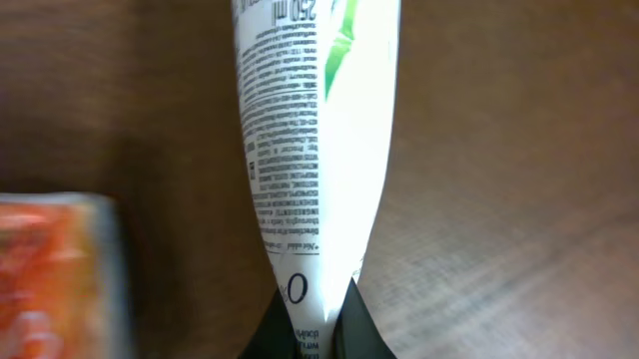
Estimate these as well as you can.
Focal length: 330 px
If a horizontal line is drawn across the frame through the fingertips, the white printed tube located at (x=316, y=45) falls above it.
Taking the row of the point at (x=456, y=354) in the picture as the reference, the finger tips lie above it.
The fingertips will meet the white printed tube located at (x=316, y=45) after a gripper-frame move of 0.0cm to the left, 6.8cm up and 0.7cm forward.
